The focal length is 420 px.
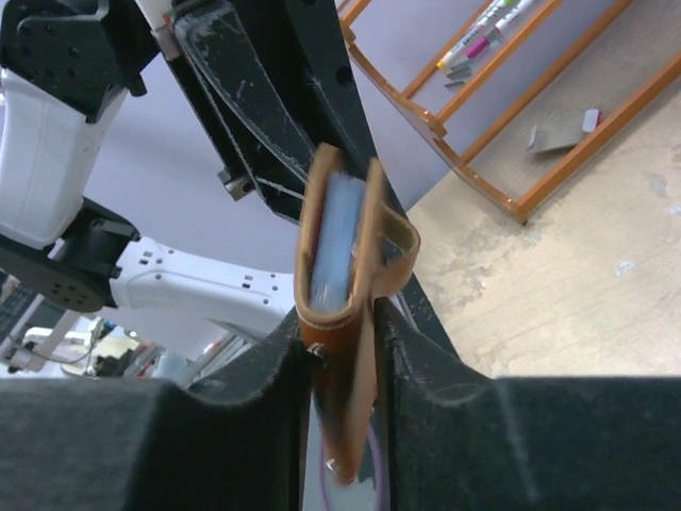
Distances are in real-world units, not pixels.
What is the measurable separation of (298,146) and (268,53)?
3.6 cm

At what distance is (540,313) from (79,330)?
1.505 meters

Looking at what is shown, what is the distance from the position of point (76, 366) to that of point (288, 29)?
162.8 centimetres

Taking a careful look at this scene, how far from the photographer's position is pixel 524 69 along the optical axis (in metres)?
0.594

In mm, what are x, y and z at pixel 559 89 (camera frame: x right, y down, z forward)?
(290, -234, 566)

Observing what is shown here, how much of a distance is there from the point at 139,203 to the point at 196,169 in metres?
0.113

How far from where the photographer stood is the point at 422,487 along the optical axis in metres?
0.069

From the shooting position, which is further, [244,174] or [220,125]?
[244,174]

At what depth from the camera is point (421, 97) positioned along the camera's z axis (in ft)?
1.732

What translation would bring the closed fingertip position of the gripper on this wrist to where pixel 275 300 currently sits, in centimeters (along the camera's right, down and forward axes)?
(-7.2, 2.4, 27.5)

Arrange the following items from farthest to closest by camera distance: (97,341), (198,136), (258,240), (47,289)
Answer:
1. (97,341)
2. (258,240)
3. (198,136)
4. (47,289)

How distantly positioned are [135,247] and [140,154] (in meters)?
0.260

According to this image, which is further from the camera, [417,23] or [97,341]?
[97,341]

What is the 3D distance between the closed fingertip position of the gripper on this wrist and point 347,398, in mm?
39

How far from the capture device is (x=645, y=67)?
484 millimetres

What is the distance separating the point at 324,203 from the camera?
12.1 cm

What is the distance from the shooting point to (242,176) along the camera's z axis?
0.216m

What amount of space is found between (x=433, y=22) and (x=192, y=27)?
521 mm

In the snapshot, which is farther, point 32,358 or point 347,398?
point 32,358

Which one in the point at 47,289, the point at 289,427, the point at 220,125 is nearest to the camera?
the point at 289,427

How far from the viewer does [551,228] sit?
46.3cm

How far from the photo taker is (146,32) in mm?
243

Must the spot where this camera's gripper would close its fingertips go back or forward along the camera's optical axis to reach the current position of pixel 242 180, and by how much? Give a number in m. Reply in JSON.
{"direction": "forward", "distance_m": 0.066}

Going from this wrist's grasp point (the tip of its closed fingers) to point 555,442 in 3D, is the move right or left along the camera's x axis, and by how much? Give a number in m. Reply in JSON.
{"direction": "right", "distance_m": 0.017}

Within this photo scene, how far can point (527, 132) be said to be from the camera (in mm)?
567

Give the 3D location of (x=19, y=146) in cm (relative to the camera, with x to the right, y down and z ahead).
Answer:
(-23.0, -8.0, 28.9)

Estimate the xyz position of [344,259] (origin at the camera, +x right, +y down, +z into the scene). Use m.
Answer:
(-0.001, 0.000, 0.109)
